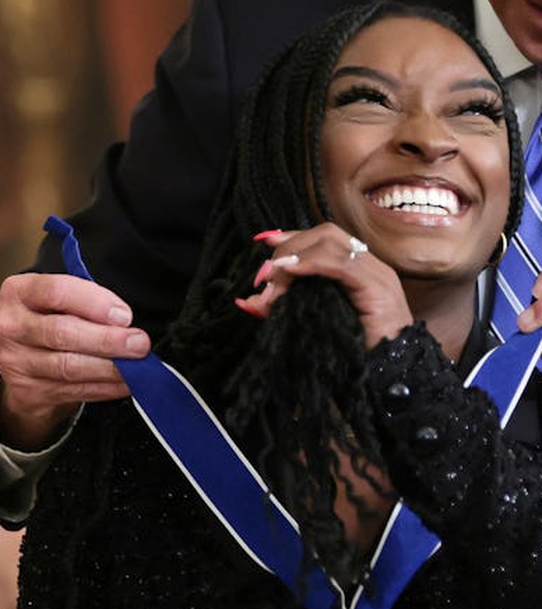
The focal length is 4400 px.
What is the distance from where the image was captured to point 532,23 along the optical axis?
17.0 ft

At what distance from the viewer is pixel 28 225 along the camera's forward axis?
13.1 m

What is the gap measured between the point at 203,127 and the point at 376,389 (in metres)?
1.76

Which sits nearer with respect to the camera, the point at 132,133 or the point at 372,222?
the point at 372,222

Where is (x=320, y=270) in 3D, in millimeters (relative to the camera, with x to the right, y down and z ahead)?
(44, -31, 3923)

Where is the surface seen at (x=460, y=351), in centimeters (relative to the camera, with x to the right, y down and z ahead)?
(20, 5, 462)

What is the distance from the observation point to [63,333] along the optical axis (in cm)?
448

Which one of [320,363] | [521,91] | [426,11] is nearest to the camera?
[320,363]

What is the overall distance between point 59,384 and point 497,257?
0.48 meters

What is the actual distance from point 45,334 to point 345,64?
1.37 ft

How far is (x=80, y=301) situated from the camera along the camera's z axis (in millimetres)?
4484

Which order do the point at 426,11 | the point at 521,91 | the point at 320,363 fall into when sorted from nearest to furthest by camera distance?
the point at 320,363, the point at 426,11, the point at 521,91

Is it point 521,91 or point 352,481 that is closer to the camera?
point 352,481

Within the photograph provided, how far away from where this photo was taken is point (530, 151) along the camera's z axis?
528 cm

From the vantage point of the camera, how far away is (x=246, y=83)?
5.66 meters

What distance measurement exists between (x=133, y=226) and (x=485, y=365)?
4.78ft

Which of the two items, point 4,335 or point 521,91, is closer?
point 4,335

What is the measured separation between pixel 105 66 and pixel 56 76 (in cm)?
15

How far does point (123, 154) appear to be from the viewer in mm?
5953

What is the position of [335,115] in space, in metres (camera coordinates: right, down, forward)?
(0.07, -0.19, 4.49)

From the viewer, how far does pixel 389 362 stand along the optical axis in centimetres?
391

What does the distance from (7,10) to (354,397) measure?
9.24 meters

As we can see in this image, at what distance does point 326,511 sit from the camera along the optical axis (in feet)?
13.0
